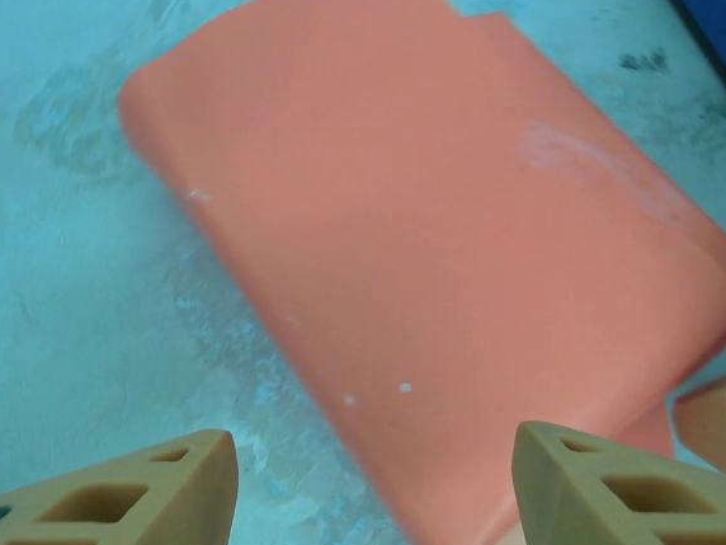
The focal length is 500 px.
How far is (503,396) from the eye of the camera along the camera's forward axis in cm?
15.3

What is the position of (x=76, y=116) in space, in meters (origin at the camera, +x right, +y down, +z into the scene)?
(-0.157, -0.086, 0.269)

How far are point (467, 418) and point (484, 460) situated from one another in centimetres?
1.3

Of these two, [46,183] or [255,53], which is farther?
[46,183]

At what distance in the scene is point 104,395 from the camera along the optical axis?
0.22 meters

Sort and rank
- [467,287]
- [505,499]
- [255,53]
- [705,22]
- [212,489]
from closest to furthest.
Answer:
[212,489], [505,499], [467,287], [255,53], [705,22]

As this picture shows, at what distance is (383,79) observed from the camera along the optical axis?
0.632ft

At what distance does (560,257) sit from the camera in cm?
16.9

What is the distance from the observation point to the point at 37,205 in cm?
25.1

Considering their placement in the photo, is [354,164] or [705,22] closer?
[354,164]

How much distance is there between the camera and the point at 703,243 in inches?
6.80

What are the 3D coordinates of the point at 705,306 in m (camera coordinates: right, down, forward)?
(0.116, 0.012, 0.165)

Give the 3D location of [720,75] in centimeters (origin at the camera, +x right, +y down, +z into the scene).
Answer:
(21.4, -11.8, 28.9)

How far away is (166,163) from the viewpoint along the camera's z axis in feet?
0.59

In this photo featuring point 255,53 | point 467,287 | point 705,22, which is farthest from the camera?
point 705,22

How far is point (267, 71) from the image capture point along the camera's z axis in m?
0.19

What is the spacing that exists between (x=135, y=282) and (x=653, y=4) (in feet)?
1.15

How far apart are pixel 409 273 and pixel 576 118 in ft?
0.31

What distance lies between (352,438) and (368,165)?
94 mm

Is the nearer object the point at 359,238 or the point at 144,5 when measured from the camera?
the point at 359,238

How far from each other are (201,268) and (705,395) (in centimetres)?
21.5

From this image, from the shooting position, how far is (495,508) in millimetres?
144

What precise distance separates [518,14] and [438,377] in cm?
25.2
